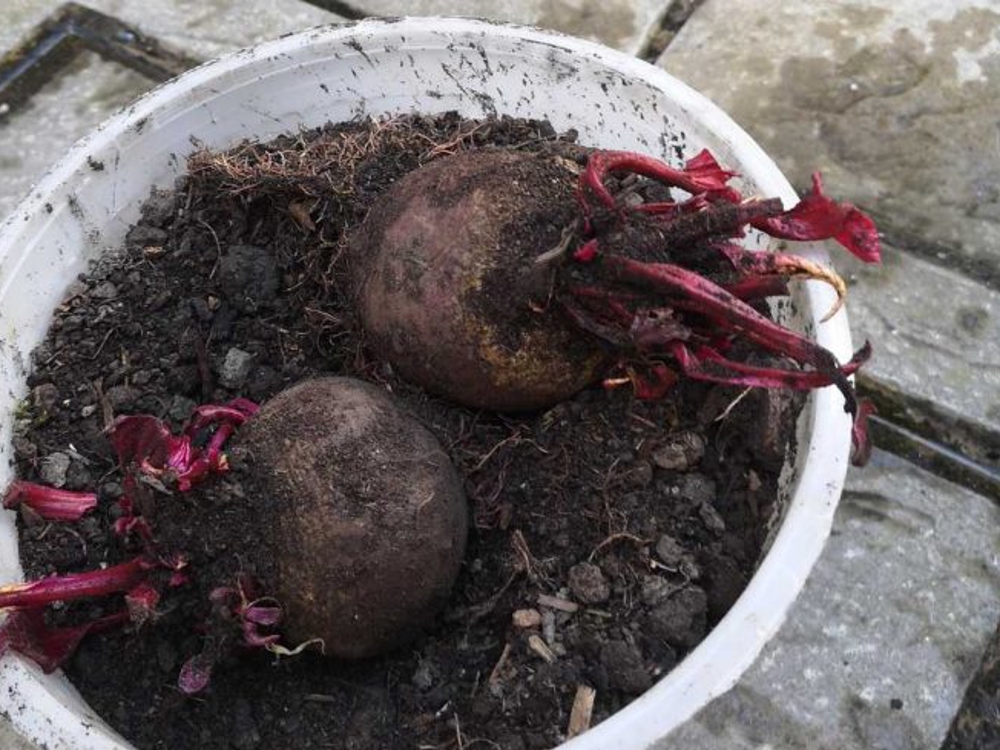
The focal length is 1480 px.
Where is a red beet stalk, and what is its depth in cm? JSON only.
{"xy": [26, 592], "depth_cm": 41.1}
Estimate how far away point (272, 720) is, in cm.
43.6
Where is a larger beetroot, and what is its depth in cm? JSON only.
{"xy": [600, 275], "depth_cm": 41.1}
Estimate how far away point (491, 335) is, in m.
0.431
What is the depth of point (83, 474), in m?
0.469
